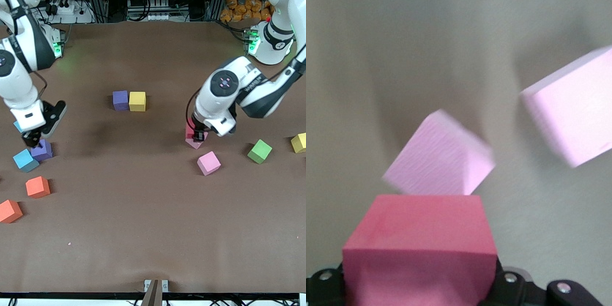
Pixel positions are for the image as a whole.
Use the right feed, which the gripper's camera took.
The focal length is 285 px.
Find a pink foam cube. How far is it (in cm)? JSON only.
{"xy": [438, 164], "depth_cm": 20.7}
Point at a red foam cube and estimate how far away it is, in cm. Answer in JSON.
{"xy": [419, 255], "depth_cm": 10.9}
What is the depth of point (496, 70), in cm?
24.7
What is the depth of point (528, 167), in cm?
26.3
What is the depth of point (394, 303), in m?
0.11
